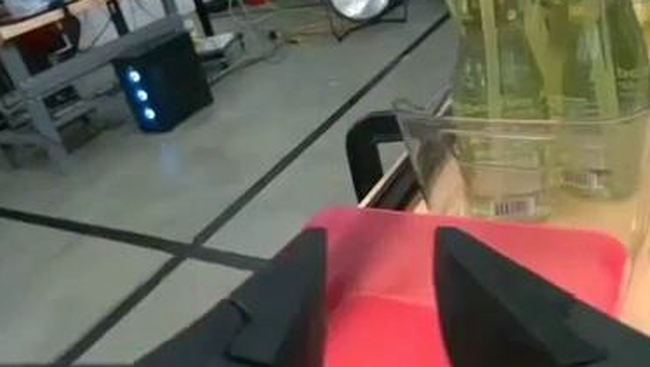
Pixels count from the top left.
The camera sees pixel (329, 87) at a depth of 11 feet.
The vector from pixel (129, 223) to pixel (388, 4) has a length of 8 feet.
Between pixel (129, 223) and pixel (518, 214), the more distant from the lens is pixel (129, 223).
In this image, the depth of pixel (63, 47) is roughly 11 feet.
The distance between the lens and pixel (16, 30) is 9 feet.
Seen from the camera, pixel (388, 4) lies at a depth of 13 feet.
The estimated distance from pixel (518, 214) to pixel (63, 47) is 11 feet.
